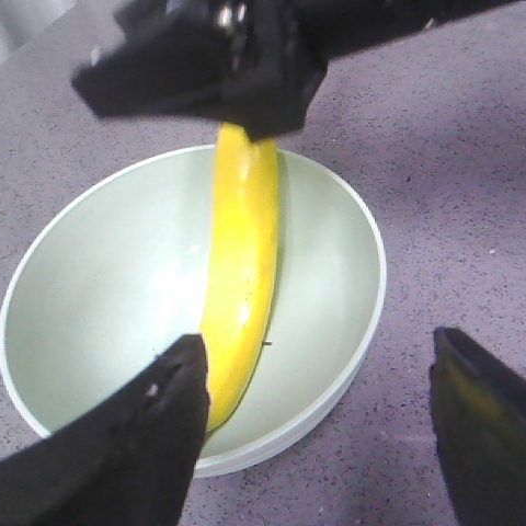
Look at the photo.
estimated depth of the banana located at 246,252 = 315mm.
range to the bowl located at 107,273 from gripper tips = 257mm.
hand lateral shift for the banana located at 246,252 = Left by 38mm.
